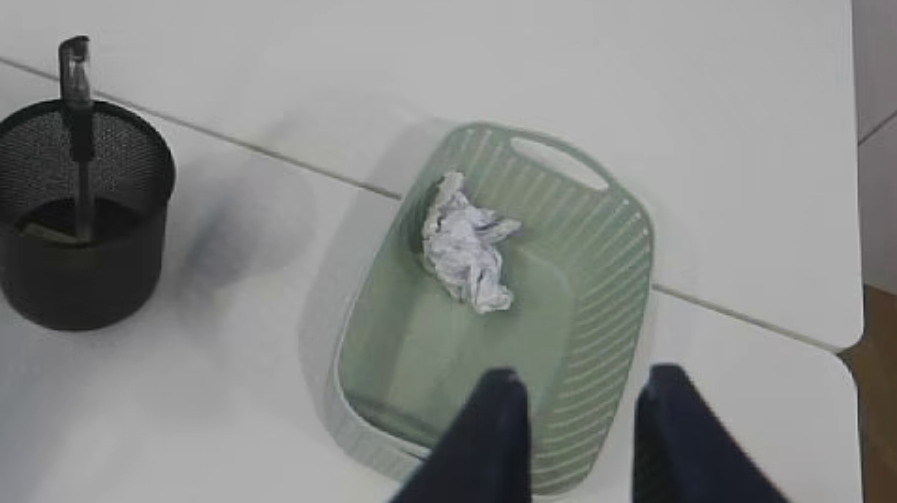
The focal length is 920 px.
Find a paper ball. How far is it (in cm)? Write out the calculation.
Pixel: (468, 246)
Opposite edges: (440, 285), (498, 215)
Size in pixels = sqrt((498 - 440)^2 + (285 - 215)^2) = 91 px
True size ≈ 5.7 cm
Distance from the camera = focal length * true size / size in pixels = 920 * 5.7 / 91 = 57.6 cm
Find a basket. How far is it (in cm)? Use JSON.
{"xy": [500, 314], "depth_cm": 60.4}
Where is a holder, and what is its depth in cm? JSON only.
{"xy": [76, 209], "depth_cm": 51.5}
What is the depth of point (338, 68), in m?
0.651
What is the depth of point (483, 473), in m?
0.089
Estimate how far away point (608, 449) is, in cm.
58.9
